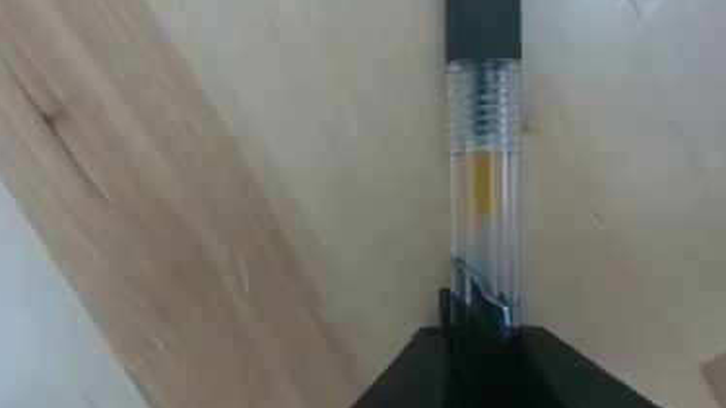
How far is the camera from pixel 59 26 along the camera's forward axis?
10.8 centimetres

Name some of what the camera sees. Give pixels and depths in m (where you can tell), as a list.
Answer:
- clear barrel [484, 222]
- pen [482, 121]: 0.095 m

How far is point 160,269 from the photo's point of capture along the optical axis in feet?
0.36

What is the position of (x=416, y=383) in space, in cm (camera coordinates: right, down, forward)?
(0.7, 2.3, 8.0)

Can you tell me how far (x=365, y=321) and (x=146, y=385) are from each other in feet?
0.13

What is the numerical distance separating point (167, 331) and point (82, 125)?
37mm

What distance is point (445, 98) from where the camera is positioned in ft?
0.33

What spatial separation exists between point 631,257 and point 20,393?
109mm

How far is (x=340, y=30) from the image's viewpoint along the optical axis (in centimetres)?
10.2

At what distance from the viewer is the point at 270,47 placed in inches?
4.09

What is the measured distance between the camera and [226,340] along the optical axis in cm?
11.0

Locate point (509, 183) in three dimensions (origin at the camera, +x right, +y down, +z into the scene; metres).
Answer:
(0.023, -0.003, 0.097)

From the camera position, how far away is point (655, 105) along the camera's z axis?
97 millimetres

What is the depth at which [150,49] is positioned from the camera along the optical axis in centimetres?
10.7
